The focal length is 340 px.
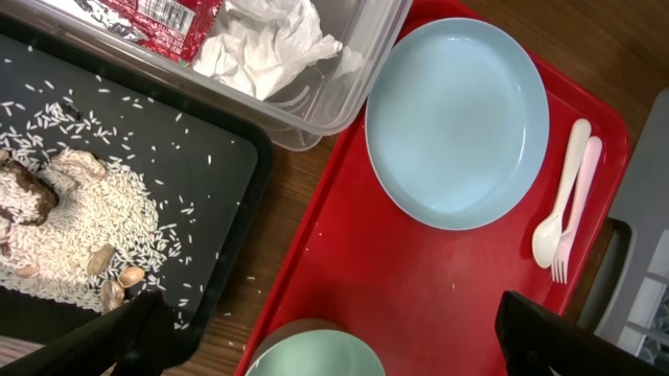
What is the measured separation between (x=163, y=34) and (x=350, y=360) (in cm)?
29.1

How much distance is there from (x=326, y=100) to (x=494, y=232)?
218 mm

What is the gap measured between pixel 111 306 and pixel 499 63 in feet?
1.277

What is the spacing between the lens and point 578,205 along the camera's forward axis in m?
0.351

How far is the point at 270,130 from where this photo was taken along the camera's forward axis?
0.847 feet

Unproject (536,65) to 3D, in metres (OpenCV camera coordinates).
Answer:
(0.194, -0.119, 0.323)

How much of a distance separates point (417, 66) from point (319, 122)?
0.473 feet

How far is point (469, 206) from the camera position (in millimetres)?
326

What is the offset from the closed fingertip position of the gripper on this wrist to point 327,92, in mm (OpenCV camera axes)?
(-5, -108, 166)

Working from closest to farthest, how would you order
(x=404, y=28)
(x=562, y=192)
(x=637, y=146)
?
(x=404, y=28) < (x=562, y=192) < (x=637, y=146)

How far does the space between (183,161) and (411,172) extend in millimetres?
193

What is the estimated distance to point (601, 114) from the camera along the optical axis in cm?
34.7

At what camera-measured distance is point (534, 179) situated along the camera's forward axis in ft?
1.057

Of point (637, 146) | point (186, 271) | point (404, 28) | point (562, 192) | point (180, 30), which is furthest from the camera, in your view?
point (637, 146)

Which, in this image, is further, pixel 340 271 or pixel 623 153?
pixel 623 153

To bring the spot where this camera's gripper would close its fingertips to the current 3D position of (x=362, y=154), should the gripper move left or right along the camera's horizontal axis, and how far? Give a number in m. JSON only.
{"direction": "right", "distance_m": 0.025}

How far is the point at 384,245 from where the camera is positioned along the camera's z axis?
12.26 inches

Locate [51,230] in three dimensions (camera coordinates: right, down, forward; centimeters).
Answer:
(-20.4, 3.0, 24.2)

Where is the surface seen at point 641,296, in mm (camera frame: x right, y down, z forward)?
(300, 106, 329)

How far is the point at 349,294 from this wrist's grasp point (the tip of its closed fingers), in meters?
0.221

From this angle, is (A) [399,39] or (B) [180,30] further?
(A) [399,39]

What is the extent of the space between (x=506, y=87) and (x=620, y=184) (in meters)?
0.193

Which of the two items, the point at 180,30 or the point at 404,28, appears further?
the point at 404,28

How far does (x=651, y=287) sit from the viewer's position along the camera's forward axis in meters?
0.326

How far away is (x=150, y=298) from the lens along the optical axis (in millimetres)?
86

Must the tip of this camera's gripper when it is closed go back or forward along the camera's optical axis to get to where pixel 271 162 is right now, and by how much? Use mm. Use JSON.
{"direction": "forward", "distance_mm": 165}

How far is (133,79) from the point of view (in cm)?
24.0
